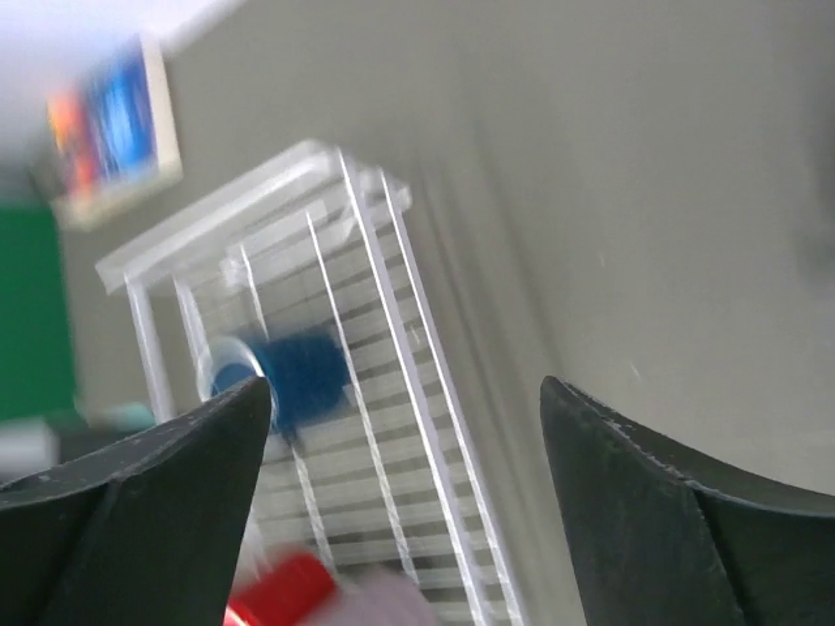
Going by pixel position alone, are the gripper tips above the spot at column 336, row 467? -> Yes.
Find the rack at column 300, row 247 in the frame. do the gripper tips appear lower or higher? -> In the frame, the gripper tips appear lower than the rack at column 300, row 247.
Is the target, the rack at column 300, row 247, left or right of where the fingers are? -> Relative to my fingers, the rack at column 300, row 247 is on my left.
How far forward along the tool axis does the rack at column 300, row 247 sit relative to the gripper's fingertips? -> In the pointing direction, the distance still to close between the jaws and the rack at column 300, row 247 is 30.4 centimeters.
